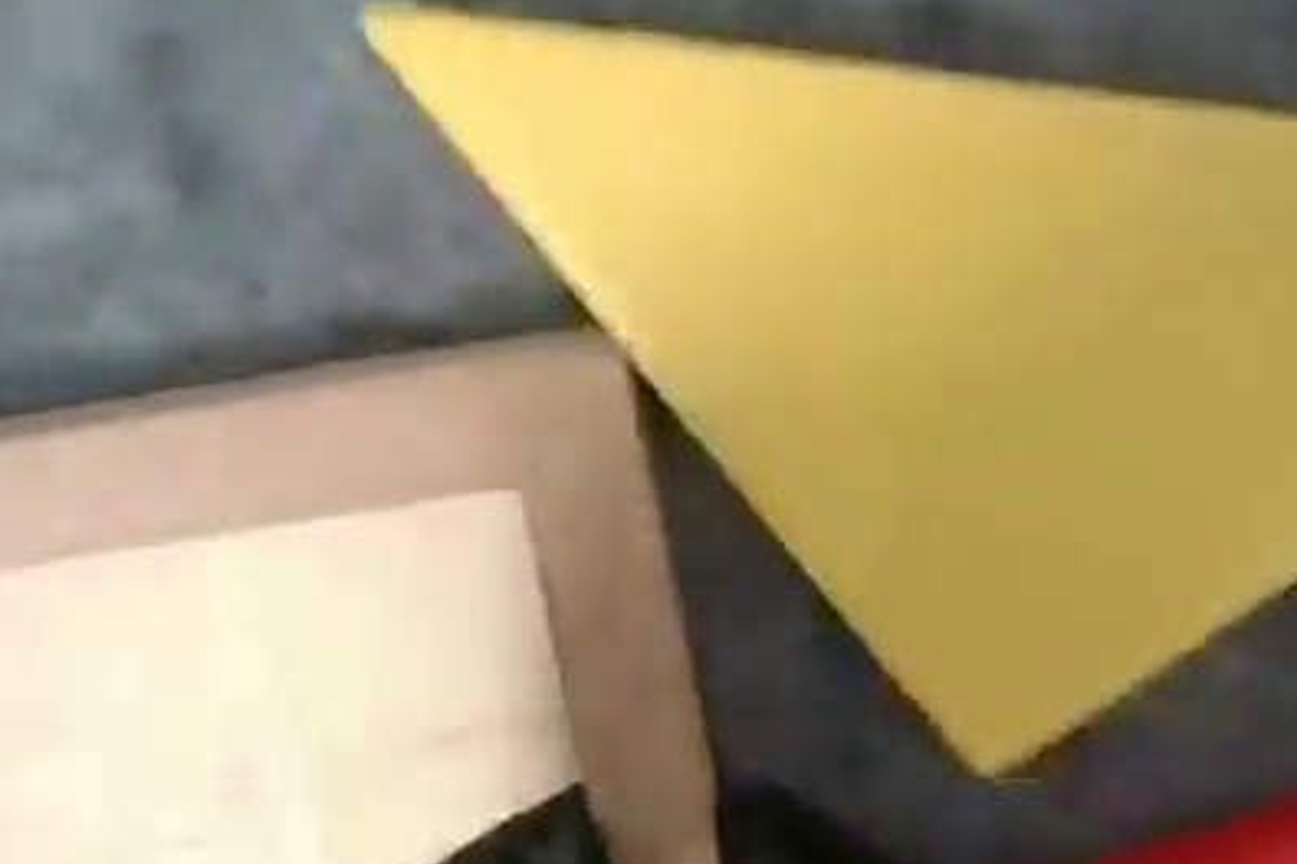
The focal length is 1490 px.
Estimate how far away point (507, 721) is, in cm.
12.2
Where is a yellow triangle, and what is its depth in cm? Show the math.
Position in the image: (1055, 366)
Opposite edges: (997, 765), (1081, 94)
Apparent span = sqrt((1081 - 997)^2 + (765 - 94)^2) = 676 px
Actual span: about 4.4 cm
Distance = focal length * actual span / apparent span = 1490 * 4.4 / 676 = 9.7 cm
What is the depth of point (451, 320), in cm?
11.3
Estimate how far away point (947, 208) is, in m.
0.095
